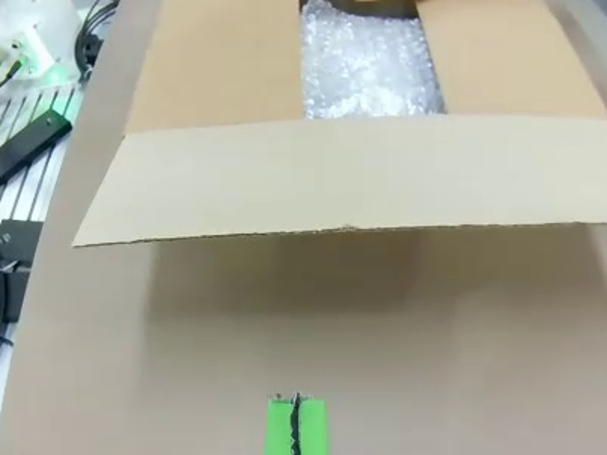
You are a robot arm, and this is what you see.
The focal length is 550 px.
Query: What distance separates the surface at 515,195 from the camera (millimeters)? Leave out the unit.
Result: 277
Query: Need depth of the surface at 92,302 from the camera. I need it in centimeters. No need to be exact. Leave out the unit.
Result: 40
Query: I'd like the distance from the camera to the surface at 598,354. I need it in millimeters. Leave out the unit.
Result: 357
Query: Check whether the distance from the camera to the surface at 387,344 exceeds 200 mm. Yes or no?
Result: yes
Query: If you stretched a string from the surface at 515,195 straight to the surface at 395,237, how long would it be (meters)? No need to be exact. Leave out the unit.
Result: 0.16
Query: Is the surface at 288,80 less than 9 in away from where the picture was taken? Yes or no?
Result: no
